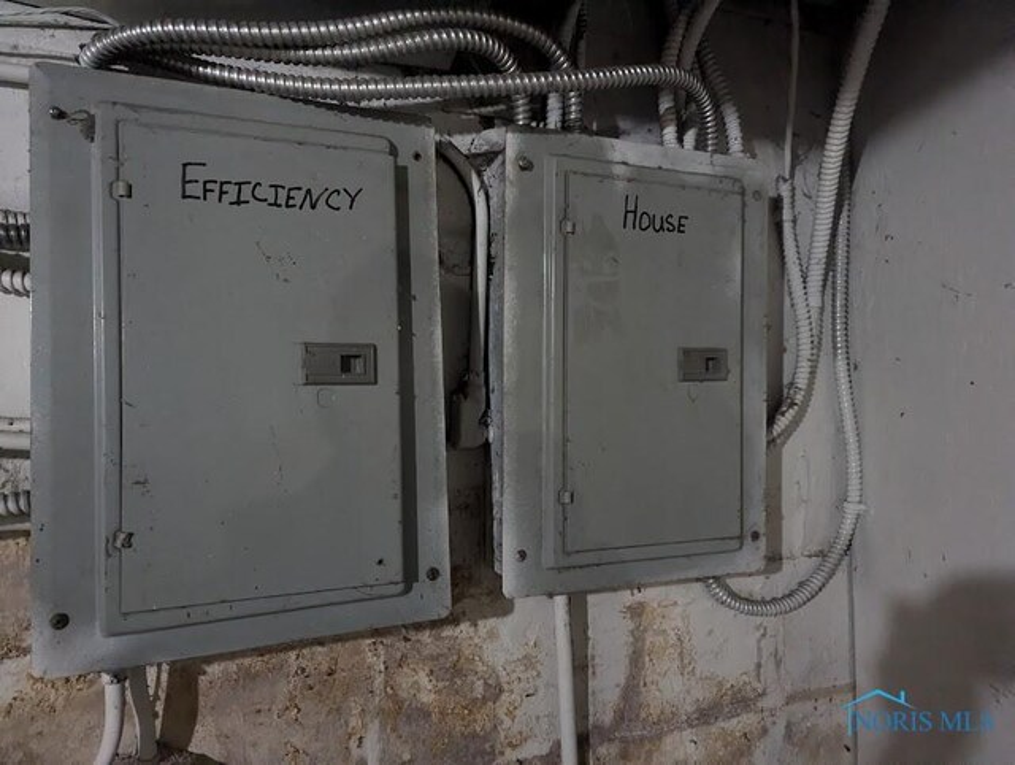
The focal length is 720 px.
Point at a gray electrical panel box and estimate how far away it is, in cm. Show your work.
Position in the image: (227, 370)
Opposite edges: (218, 89), (241, 646)
Size in the image = sqrt((241 - 218)**2 + (646 - 89)**2) = 557 px
Actual size ~ 51.5 cm
Depth = focal length * actual size / size in the image = 720 * 51.5 / 557 = 66.6 cm
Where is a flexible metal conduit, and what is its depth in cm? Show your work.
Position in the image: (455, 84)
Opposite edges: (151, 61), (708, 94)
Size in the image = sqrt((708 - 151)**2 + (94 - 61)**2) = 558 px
Actual size ~ 57.2 cm
Depth = focal length * actual size / size in the image = 720 * 57.2 / 558 = 73.8 cm
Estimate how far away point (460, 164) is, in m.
0.838
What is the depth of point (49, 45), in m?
0.756
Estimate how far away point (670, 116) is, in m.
0.880
